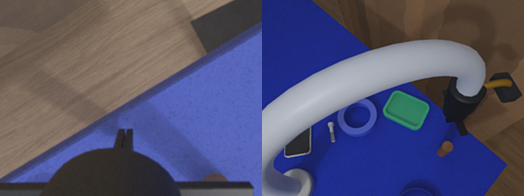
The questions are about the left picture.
How far is the surface at (174, 95) away from the surface at (183, 57)?
90.9 centimetres
depth from camera for the surface at (19, 128)
113.3 centimetres
the surface at (158, 35) vs the surface at (212, 22), which is further away
the surface at (158, 35)
which one is more distant the surface at (174, 95) or the surface at (183, 57)
the surface at (183, 57)
What is the true 3D distance from the surface at (19, 128) to the surface at (212, 22)?
98.6 centimetres
